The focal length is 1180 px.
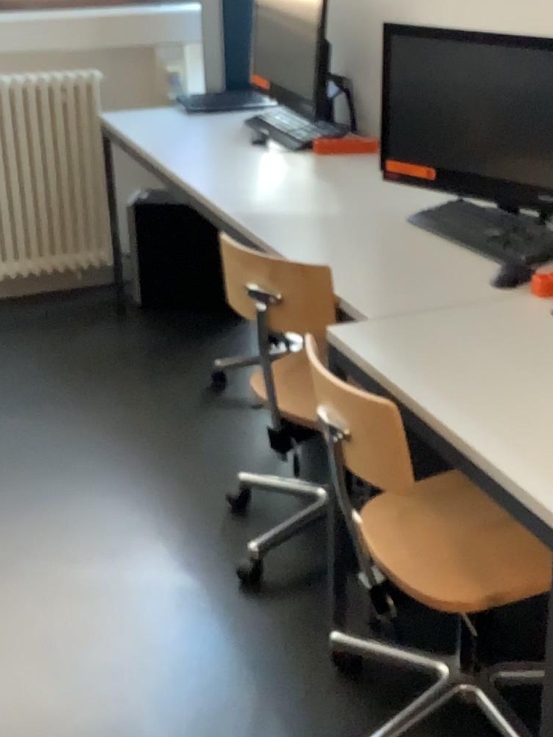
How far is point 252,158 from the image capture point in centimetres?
355

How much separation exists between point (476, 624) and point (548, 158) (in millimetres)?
1057

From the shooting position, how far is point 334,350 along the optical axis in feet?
7.13

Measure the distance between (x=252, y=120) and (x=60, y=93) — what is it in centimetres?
79

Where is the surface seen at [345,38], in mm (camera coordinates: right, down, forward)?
(225, -1075, 3797)

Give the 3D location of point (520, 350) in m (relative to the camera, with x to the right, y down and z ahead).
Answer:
(0.45, -0.03, 2.15)

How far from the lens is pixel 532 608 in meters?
2.47

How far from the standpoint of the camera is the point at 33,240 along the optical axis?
4.51m

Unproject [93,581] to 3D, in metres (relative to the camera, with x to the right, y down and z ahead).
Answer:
(-0.43, 0.49, 2.77)

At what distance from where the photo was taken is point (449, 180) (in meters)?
2.87

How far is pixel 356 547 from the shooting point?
2328mm

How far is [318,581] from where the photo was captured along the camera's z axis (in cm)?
273

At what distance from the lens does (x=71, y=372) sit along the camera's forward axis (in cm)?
389

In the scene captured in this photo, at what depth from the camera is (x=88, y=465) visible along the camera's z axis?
3.29 m
